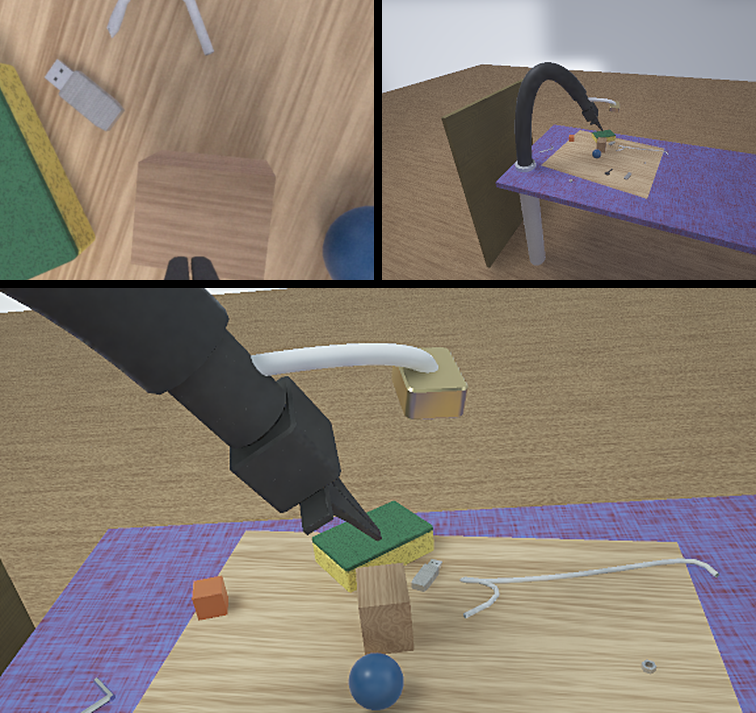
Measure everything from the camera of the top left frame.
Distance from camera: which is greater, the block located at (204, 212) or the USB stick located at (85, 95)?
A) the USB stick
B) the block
A) the USB stick
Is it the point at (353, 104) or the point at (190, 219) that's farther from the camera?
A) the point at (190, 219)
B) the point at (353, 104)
B) the point at (353, 104)
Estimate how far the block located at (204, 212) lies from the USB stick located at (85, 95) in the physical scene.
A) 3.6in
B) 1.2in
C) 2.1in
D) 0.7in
A) 3.6in
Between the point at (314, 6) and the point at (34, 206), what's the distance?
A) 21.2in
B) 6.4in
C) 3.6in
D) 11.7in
B) 6.4in
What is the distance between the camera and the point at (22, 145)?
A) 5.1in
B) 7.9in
B) 7.9in
